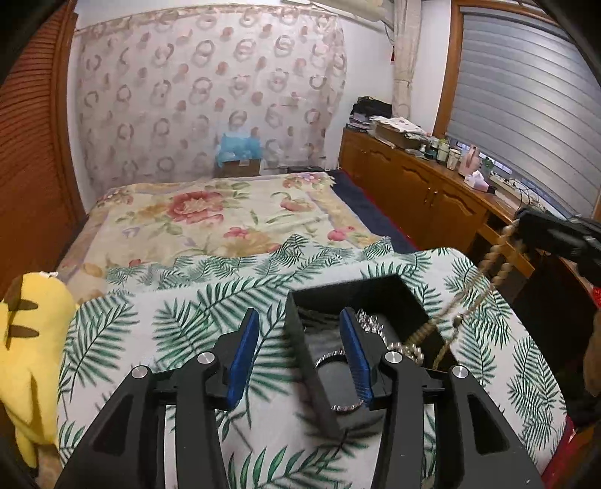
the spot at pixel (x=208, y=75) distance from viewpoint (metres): 1.262
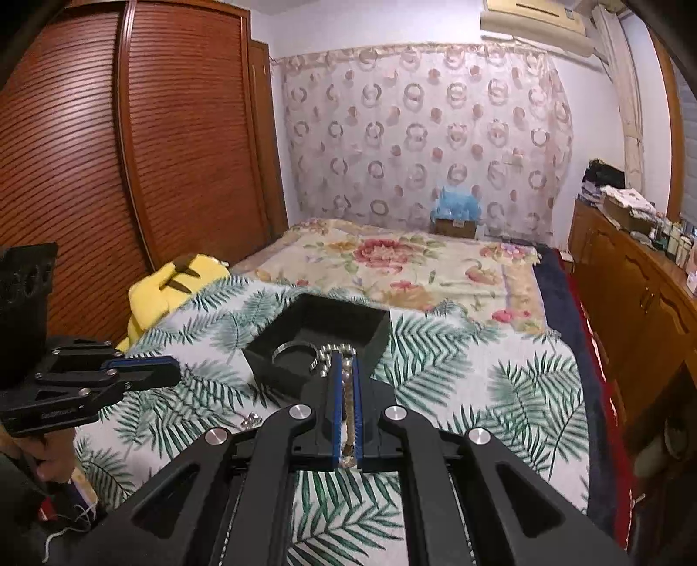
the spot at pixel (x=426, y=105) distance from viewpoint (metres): 1.551
